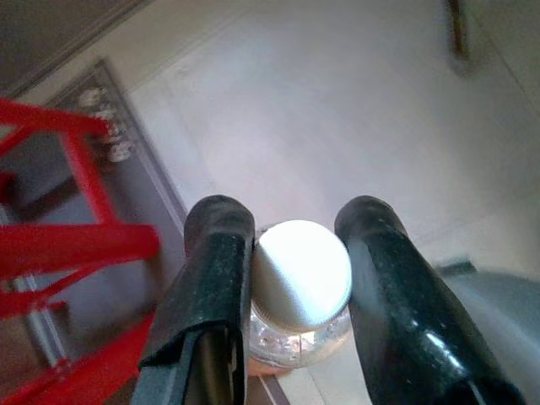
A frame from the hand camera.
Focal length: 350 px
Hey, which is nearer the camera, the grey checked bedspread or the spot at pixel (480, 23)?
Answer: not in this picture
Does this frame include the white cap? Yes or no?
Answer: yes
